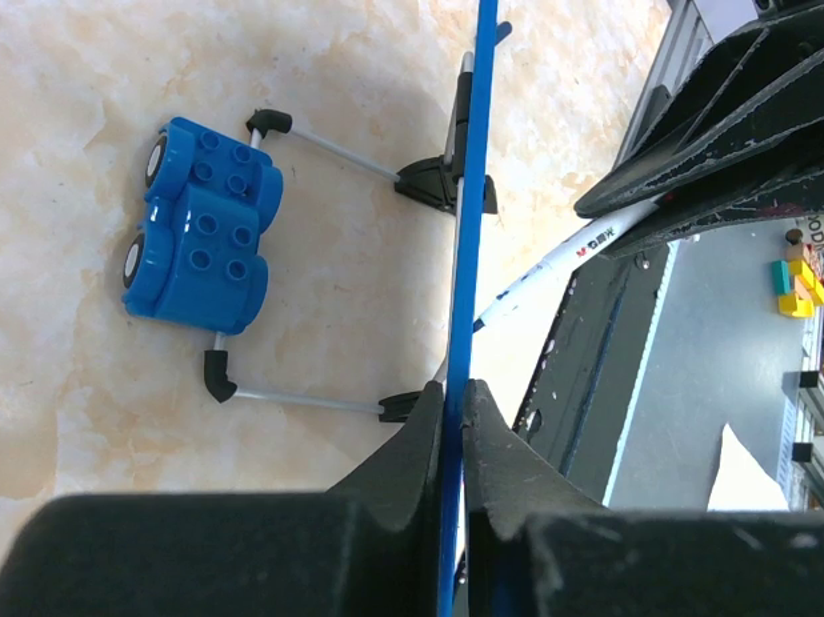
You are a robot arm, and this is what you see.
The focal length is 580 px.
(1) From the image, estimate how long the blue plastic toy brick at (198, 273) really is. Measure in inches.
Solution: 4 in
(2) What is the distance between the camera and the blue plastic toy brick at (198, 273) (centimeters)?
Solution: 24 cm
